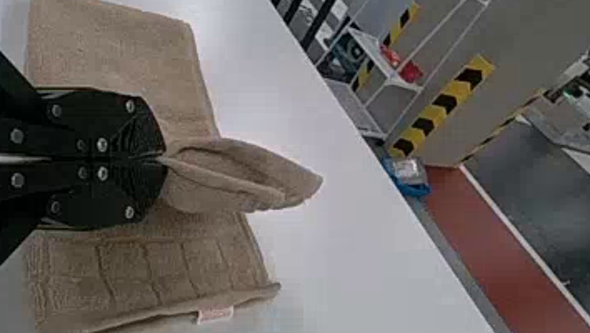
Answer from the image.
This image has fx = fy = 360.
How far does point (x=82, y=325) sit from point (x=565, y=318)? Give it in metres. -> 2.690 metres.
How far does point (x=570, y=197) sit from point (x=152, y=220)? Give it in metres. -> 4.844 metres.
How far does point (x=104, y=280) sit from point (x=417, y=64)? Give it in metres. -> 2.340 metres.
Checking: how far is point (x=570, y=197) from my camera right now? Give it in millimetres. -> 3980 millimetres.
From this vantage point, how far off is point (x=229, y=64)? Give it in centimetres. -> 51.7 centimetres.
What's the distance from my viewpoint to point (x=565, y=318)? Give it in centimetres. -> 214.3 centimetres.
